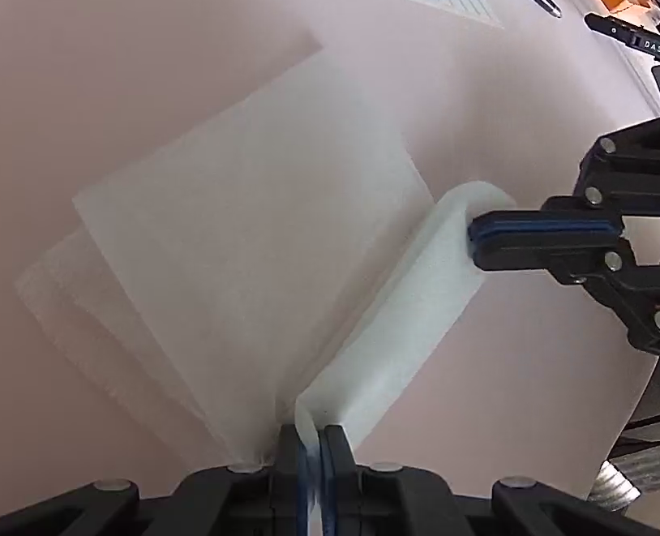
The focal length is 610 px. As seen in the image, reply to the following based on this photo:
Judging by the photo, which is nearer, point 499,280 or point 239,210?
point 239,210

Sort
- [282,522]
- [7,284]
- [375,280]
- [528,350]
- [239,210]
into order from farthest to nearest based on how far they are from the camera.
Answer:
1. [528,350]
2. [375,280]
3. [239,210]
4. [7,284]
5. [282,522]

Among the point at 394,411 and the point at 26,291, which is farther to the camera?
the point at 394,411

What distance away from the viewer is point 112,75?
0.578 ft

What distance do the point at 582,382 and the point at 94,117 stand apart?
0.256 m

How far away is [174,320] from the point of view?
15.8 centimetres

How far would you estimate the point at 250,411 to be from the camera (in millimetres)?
163

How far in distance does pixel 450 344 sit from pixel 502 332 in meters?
0.039

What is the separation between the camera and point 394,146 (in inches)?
10.00

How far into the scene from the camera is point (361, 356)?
18.8cm

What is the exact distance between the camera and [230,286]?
0.572 ft

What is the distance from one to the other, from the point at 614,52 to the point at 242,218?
0.644 m

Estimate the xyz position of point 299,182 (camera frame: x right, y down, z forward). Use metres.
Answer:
(-0.010, -0.030, 0.210)

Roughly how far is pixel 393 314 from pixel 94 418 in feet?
0.340

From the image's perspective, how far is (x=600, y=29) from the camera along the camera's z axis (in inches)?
23.81

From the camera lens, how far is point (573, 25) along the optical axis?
559mm

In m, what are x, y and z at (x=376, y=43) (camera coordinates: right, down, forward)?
(0.023, -0.110, 0.283)

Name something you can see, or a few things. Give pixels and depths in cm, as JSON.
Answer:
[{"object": "white shopping bag", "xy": [264, 248], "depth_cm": 18.8}]
